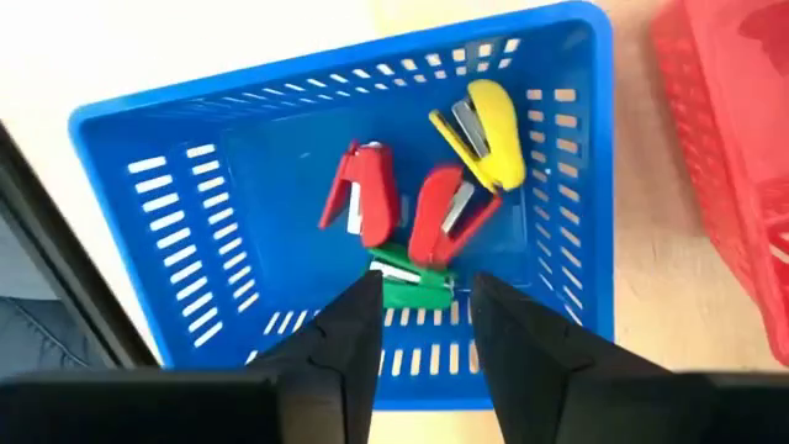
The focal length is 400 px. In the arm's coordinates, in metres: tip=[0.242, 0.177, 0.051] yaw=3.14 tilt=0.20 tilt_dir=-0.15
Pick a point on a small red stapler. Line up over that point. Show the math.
Small red stapler: pixel (437, 244)
Going straight down, the gripper lands at: (444, 229)
Error right in the image ≈ -0.002 m
Error up in the image ≈ -0.007 m
Image right, in the arm's axes = (cos(yaw), sin(yaw)) = (cos(3.14), sin(3.14)) = (-1.000, 0.002)
Image up, in the arm's axes = (-sin(yaw), cos(yaw)) = (-0.002, -1.000)
Move = error right × image right + error up × image up = -0.002 × (-1.000, 0.002) + (-0.007) × (-0.002, -1.000) = (0.002, 0.007) m
New position = tip + move = (0.242, 0.177) + (0.002, 0.007) = (0.244, 0.184) m
Length of the move = √(0.002² + 0.007²) = 0.007 m
Lined up before the move (within 0.02 m)? 0.007 < 0.02, so yes
